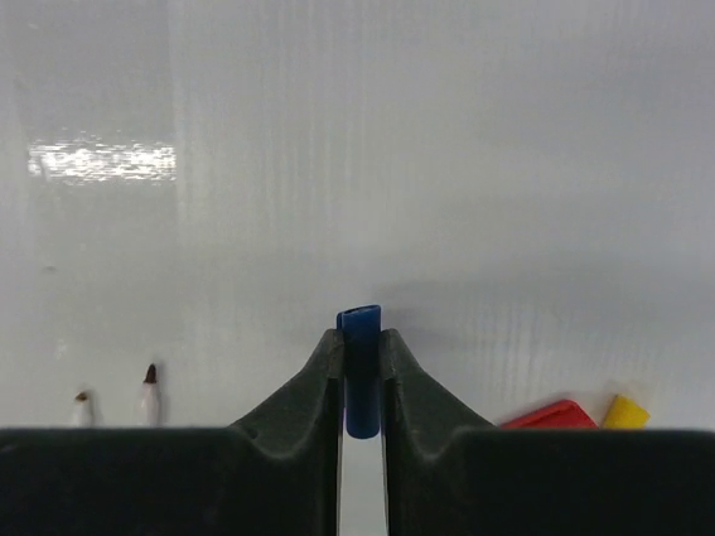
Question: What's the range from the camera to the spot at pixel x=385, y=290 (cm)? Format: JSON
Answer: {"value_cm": 17.0}

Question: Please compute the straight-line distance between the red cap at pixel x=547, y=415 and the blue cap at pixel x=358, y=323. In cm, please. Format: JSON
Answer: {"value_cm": 8.8}

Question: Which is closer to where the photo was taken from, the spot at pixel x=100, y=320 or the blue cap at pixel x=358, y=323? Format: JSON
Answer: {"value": "blue cap at pixel x=358, y=323"}

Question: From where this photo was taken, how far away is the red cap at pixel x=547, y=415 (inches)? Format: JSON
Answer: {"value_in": 7.0}

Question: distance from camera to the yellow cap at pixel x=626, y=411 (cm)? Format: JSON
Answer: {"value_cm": 17.5}

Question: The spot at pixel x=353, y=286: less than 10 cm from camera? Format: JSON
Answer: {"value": false}

